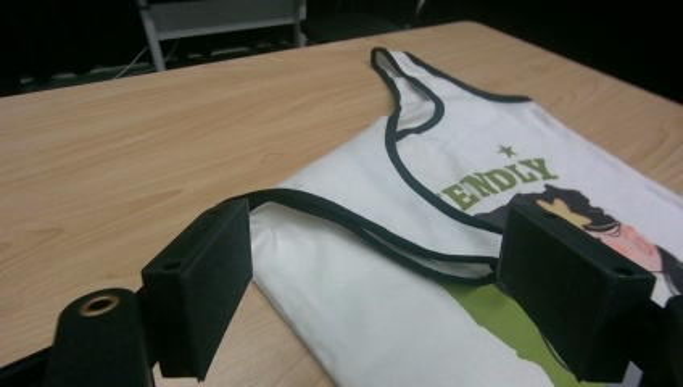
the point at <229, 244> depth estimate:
85 mm
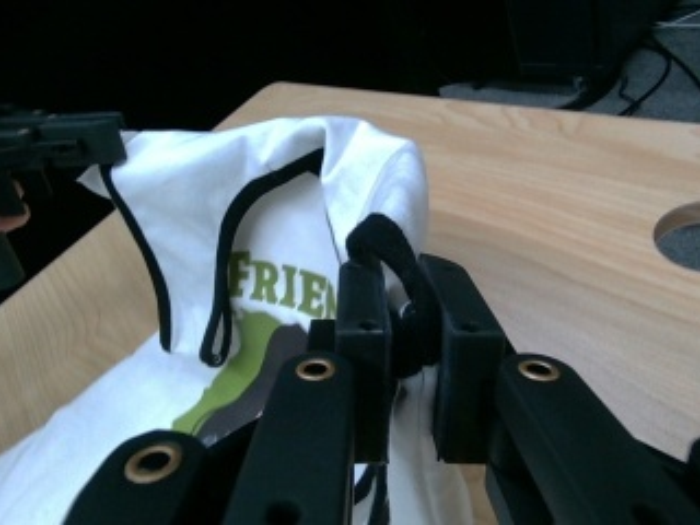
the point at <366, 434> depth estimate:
78 mm
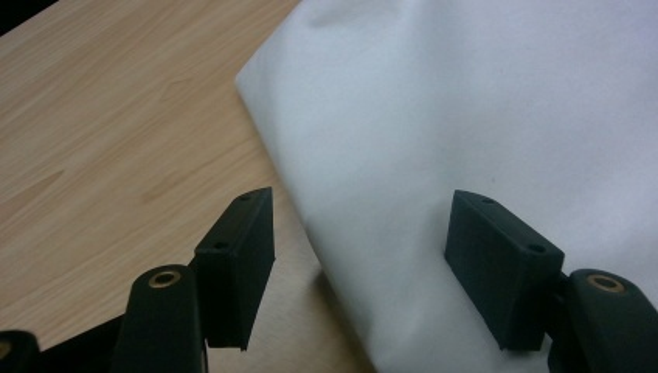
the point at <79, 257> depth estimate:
151 mm
